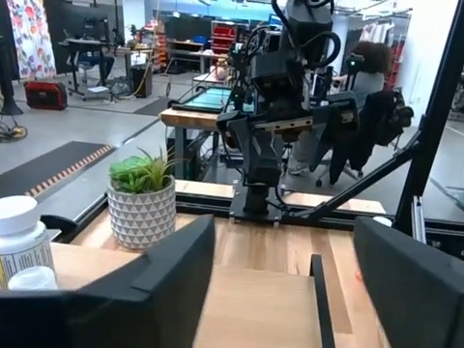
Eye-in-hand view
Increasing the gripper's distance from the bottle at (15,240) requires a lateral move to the right.
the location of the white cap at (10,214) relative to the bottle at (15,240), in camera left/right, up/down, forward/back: 0.1 centimetres to the left, 2.5 centimetres up and 0.5 centimetres back
